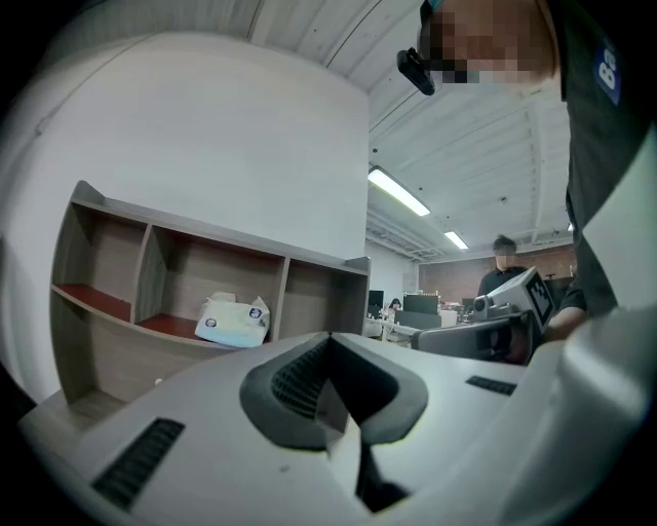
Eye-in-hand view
Say which is more distant from the camera: the point at (258, 213) or the point at (331, 132).
The point at (331, 132).
What's the straight distance from the pack near (231, 321) over to the point at (209, 276)?
16.8 cm.
